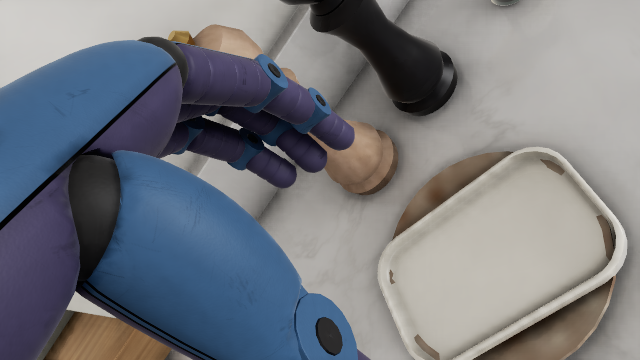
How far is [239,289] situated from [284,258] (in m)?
0.01

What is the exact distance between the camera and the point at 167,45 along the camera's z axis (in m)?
0.13

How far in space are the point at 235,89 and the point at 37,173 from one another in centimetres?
9.0

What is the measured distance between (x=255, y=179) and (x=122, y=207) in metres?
0.47

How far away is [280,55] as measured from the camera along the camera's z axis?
1.620 ft

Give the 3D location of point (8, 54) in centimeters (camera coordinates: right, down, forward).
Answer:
(-24.5, -9.9, 39.1)

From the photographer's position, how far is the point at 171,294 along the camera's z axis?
8.5cm

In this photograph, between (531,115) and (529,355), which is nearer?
(529,355)

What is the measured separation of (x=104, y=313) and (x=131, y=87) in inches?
19.90

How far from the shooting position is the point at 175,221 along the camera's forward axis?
8.5 centimetres

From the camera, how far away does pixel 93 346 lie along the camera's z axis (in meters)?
0.59

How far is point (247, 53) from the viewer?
1.129 ft

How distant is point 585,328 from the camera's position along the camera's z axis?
31.0cm

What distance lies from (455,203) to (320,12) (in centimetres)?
18.2

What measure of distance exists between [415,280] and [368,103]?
0.688ft

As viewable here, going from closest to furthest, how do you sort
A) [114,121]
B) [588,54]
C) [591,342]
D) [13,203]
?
[13,203] → [114,121] → [591,342] → [588,54]

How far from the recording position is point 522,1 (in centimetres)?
44.9

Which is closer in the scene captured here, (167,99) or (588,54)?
(167,99)

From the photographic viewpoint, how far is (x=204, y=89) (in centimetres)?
14.4

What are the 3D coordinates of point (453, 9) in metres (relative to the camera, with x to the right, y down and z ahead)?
(0.134, -0.171, 0.499)

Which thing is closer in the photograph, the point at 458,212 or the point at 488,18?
the point at 458,212

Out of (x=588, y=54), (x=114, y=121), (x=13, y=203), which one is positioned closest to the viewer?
(x=13, y=203)

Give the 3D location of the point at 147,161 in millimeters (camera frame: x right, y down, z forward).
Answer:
(-31, -3, 89)
